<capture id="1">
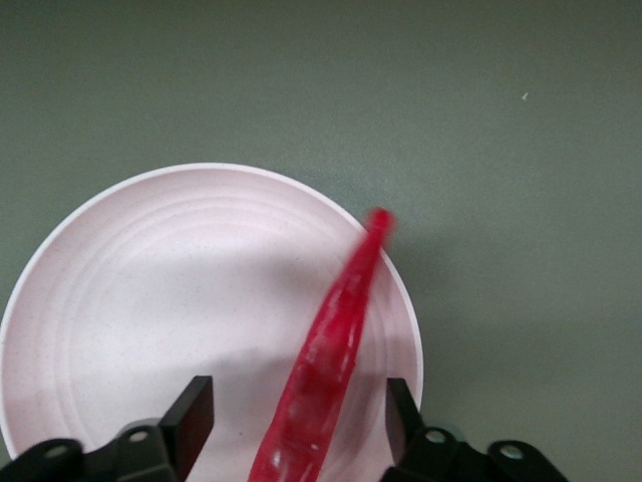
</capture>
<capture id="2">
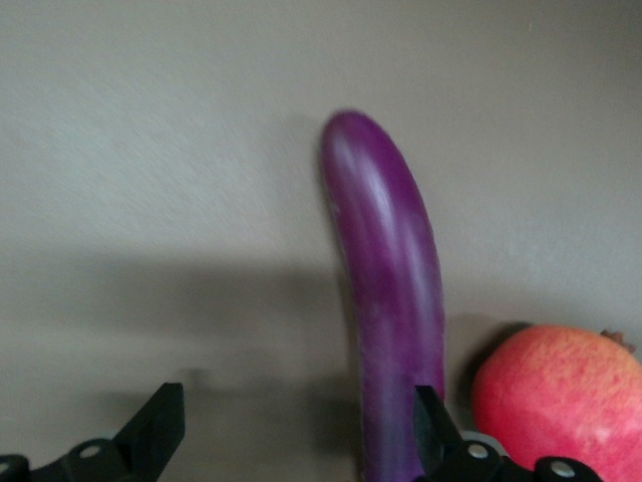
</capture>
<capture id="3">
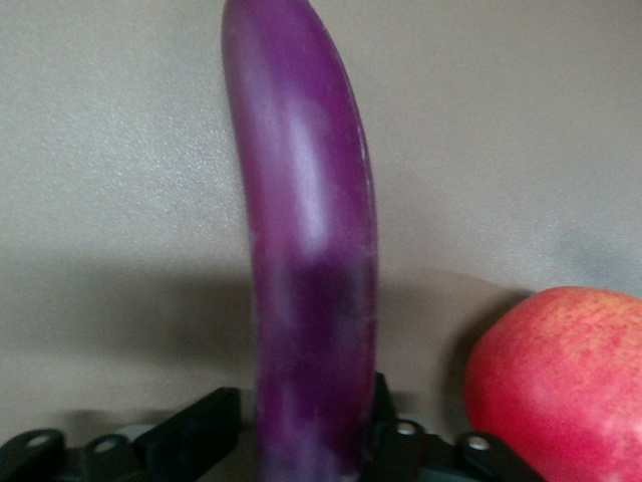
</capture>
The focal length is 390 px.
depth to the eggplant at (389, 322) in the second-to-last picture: 0.16 m
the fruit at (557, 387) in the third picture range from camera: 0.11 m
